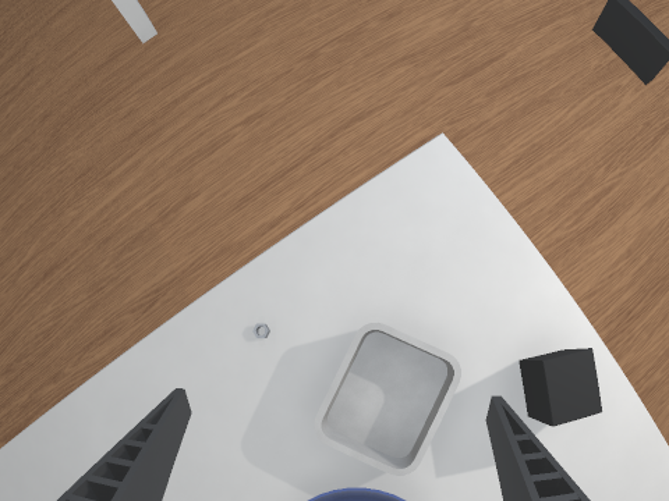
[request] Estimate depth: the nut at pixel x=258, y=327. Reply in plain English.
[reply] Looks like 48.9 cm.
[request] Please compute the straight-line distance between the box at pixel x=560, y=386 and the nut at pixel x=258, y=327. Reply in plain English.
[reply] I get 32.2 cm.
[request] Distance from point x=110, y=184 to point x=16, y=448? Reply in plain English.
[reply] Approximately 109.7 cm.
